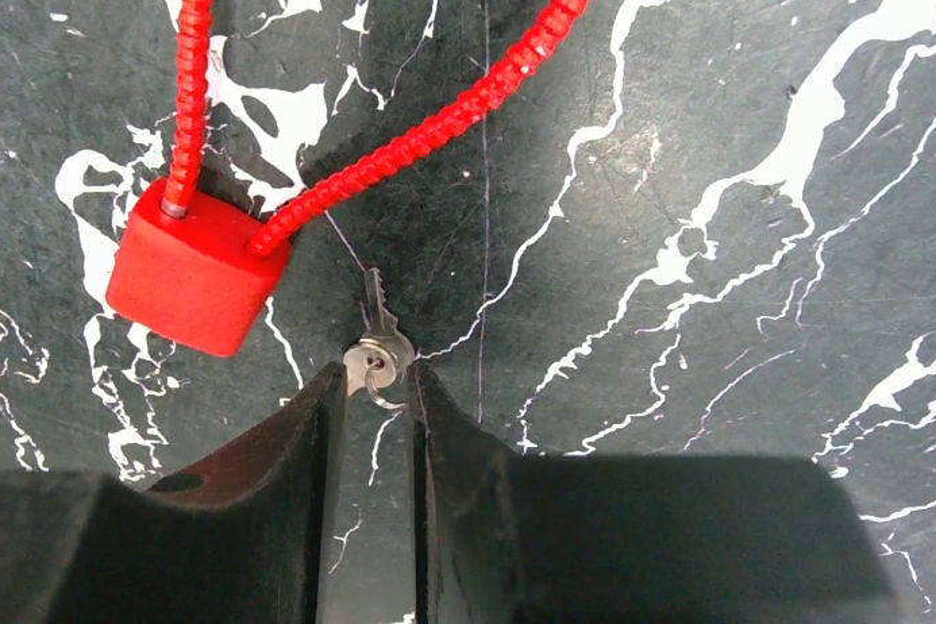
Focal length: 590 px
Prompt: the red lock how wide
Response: 3.2 cm.

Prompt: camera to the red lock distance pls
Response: 12.7 cm.

